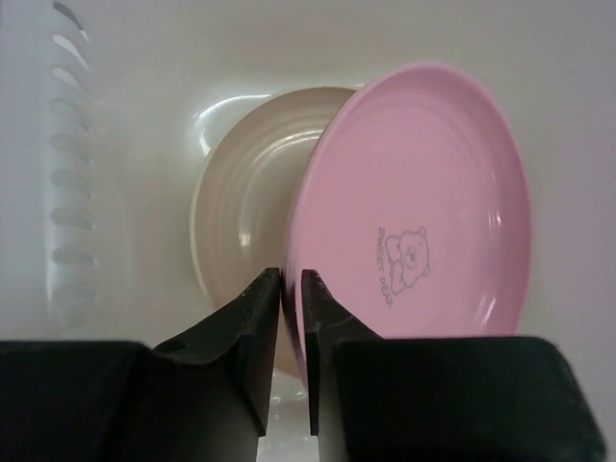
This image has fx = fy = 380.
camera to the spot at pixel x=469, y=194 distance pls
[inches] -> It's roughly 7.4 inches from the lens.
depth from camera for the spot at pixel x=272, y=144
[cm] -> Around 24.6 centimetres.
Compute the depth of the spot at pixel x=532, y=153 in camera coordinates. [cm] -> About 32.3 centimetres.
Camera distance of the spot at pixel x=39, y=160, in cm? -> Looks like 24.8 centimetres.
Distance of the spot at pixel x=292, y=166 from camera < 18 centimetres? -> no
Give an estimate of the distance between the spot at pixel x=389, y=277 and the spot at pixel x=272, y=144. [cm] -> My estimate is 11.7 centimetres.
